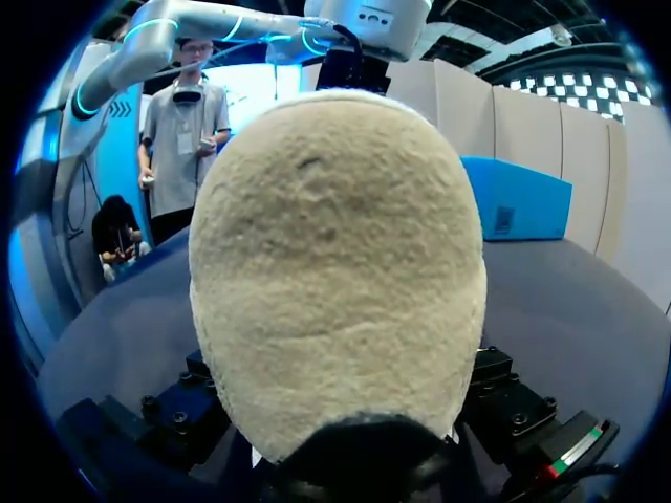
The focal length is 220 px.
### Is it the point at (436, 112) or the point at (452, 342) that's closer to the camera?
The point at (452, 342)

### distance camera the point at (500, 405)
4.4 cm

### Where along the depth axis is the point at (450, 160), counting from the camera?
4.7 cm

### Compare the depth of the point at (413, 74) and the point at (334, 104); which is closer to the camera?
The point at (334, 104)

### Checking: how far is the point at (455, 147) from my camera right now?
154.7 cm

